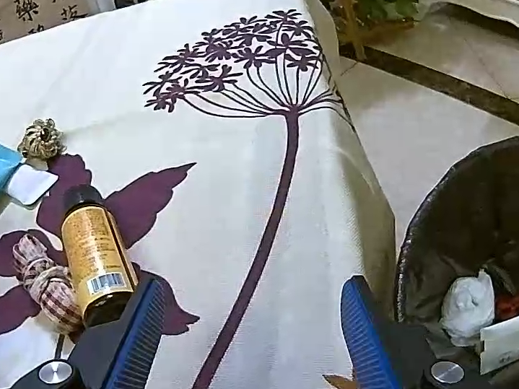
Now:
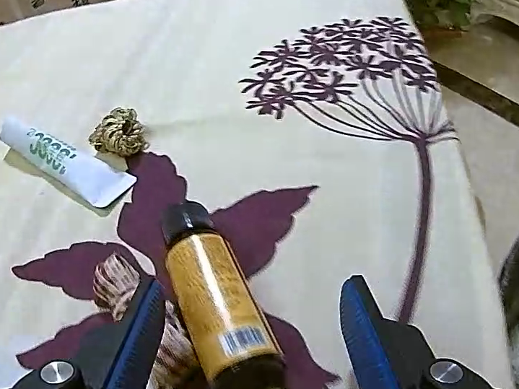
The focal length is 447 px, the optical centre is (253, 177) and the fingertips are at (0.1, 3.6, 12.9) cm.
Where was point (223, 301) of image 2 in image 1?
[97, 257]
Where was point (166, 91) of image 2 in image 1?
[83, 101]
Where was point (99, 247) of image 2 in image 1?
[22, 234]
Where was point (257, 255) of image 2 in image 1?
[140, 224]
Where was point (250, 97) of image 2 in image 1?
[149, 97]
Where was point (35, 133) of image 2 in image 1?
out of view
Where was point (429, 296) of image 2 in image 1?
[281, 247]
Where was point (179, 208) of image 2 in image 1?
[75, 190]
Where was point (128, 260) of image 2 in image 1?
[40, 240]
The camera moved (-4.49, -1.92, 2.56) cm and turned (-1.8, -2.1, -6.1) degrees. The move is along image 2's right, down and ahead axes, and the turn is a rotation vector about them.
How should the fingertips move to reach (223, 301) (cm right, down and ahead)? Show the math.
Match in image 1: (97, 257)
Lens distortion: too large to triangulate
Depth ≈ 12.8 cm
Right of the camera ≈ -0.9 cm
Down from the camera ≈ 3.7 cm
Offset = (right, down, depth) - fingertips = (-0.9, 3.7, 12.8) - (0.1, 3.6, 12.9) = (-1.0, 0.1, -0.1) cm
Would closing now pinch that exact spot? yes
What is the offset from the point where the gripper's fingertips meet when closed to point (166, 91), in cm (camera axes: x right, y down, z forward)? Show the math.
Match in image 1: (83, 101)
Lens distortion: too large to triangulate
Depth ≈ 25.2 cm
Right of the camera ≈ -5.1 cm
Down from the camera ≈ -5.0 cm
Offset = (right, down, depth) - fingertips = (-5.1, -5.0, 25.2) - (0.1, 3.6, 12.9) = (-5.2, -8.6, 12.3) cm
Would closing now pinch that exact spot? no
